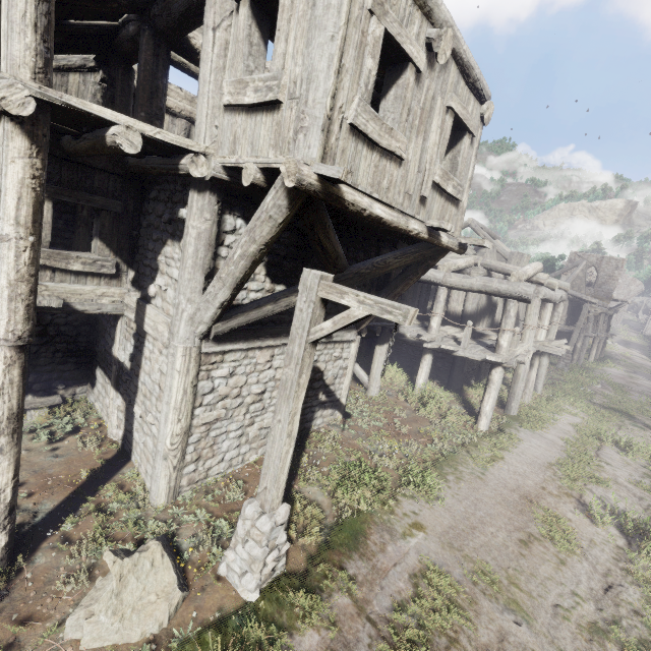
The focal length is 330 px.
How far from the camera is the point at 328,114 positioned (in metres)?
3.73

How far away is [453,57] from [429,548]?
8399 millimetres

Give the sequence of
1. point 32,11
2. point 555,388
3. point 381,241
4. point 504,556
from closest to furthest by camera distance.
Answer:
point 32,11 → point 504,556 → point 381,241 → point 555,388

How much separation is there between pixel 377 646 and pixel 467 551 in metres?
2.47

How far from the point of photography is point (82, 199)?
19.7ft

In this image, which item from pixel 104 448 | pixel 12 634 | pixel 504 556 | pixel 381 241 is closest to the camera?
pixel 12 634

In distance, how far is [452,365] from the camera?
13750 mm

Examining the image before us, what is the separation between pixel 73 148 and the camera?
510 cm

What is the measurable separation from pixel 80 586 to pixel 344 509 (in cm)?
428

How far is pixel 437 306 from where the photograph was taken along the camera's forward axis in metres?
12.0

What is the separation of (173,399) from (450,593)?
215 inches

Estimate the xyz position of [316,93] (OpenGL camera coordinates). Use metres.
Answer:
(-0.10, 2.58, -3.61)

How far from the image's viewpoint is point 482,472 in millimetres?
8227

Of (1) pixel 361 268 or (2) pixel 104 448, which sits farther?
(2) pixel 104 448

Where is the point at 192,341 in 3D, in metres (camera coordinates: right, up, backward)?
(-2.27, -0.27, -5.57)

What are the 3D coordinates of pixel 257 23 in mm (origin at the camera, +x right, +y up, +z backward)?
(-942, 4202, -4535)

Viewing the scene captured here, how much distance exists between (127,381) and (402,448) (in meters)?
6.88

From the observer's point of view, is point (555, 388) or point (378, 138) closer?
point (378, 138)

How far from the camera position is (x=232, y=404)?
6.68 metres

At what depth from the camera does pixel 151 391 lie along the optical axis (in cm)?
623

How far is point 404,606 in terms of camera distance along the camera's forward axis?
4.78m

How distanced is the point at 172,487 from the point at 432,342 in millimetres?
9104

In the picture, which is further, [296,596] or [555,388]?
[555,388]
